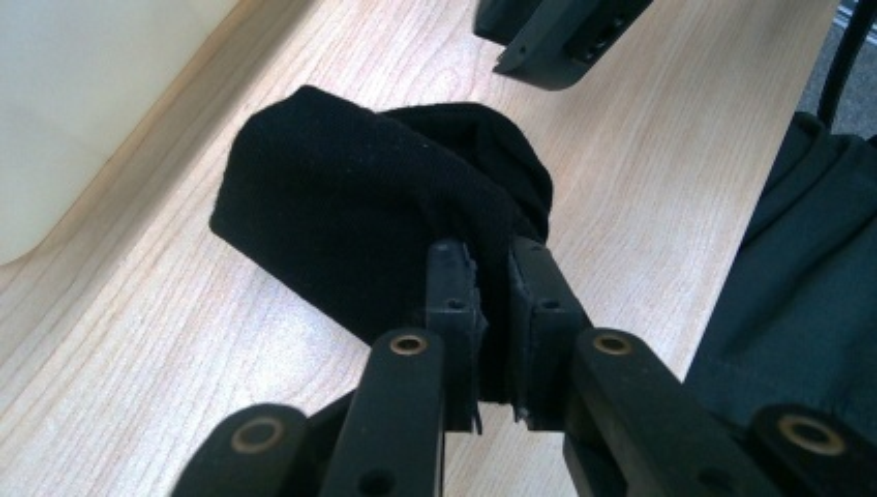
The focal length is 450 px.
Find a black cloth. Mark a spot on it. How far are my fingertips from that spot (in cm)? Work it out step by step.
Where the fingertips would meet: at (477, 278), depth ≈ 11.4 cm
Black cloth: at (354, 183), depth ≈ 8.8 cm
Forward = object depth - fingertip depth = 8.8 - 11.4 = -2.6 cm
Right of the fingertips ≈ -2.6 cm
Down from the fingertips ≈ -2.0 cm
Distance = sqrt(forward^2 + right^2 + down^2) = sqrt((-2.6)^2 + (-2.6)^2 + (-2.0)^2) = 4.2 cm
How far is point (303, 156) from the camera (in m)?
0.09
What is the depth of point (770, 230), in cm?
23.5
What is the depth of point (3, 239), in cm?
13.5
